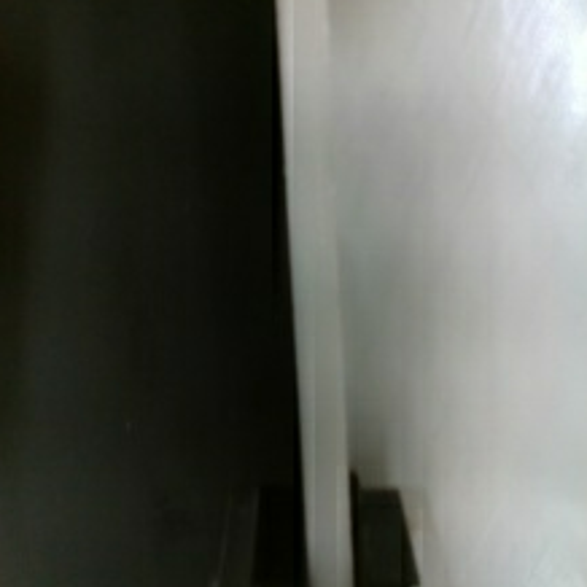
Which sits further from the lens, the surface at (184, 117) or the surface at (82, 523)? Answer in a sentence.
As for the surface at (82, 523) and the surface at (184, 117), the farther away is the surface at (82, 523).

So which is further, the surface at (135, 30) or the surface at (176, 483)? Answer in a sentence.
Looking at the surface at (135, 30) and the surface at (176, 483), the one further back is the surface at (176, 483).

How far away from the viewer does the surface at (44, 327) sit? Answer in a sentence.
The camera sees the surface at (44, 327) at a depth of 10.0 centimeters.

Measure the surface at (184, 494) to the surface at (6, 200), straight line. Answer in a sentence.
The real-world distance between the surface at (184, 494) and the surface at (6, 200) is approximately 5.6 centimeters.

